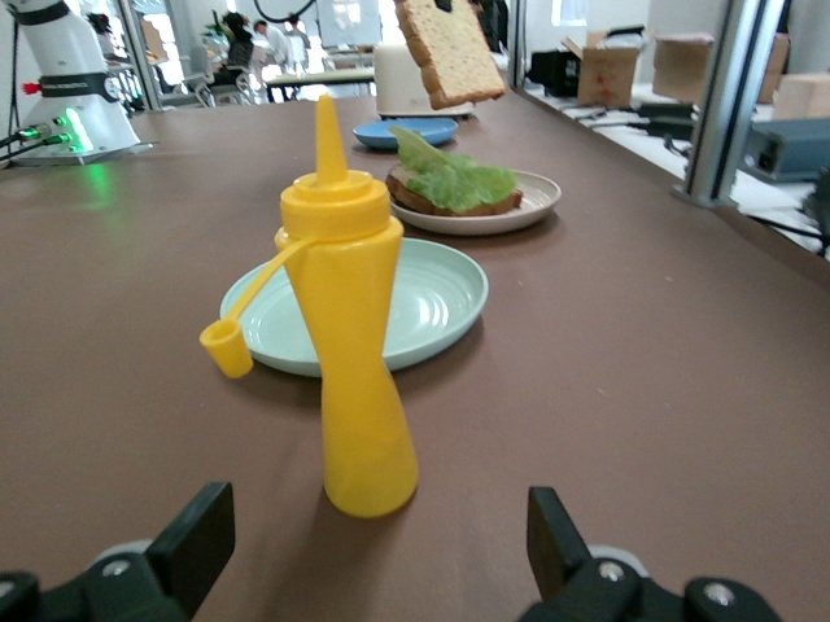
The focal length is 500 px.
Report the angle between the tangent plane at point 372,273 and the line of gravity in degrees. 8
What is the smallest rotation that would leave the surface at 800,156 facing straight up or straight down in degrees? 81
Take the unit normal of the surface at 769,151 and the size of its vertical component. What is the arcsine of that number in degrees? 3
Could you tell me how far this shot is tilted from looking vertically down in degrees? 60
